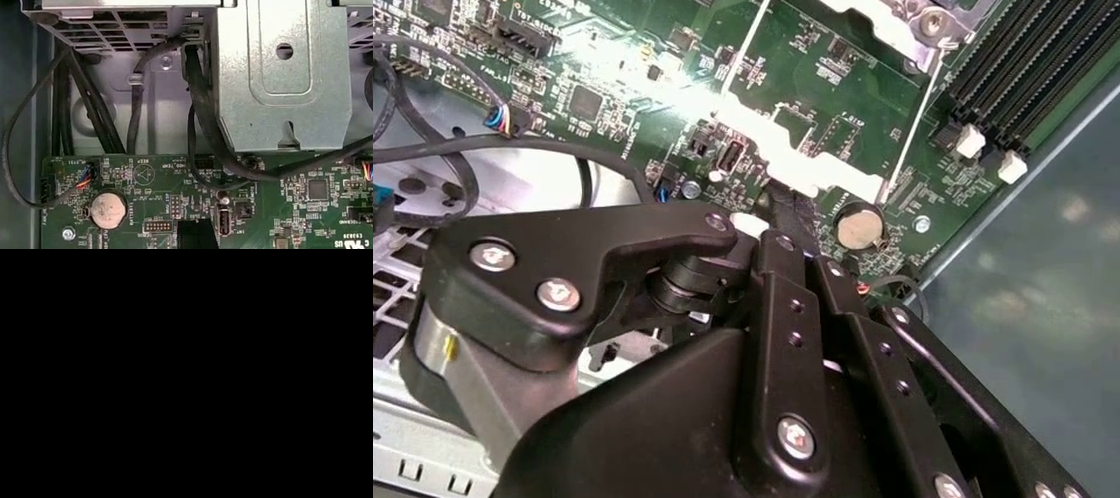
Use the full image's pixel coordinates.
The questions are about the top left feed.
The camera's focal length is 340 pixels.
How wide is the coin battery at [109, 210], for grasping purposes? The coin battery at [109, 210]: about 0.02 m.
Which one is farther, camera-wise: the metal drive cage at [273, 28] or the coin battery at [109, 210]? It's the coin battery.
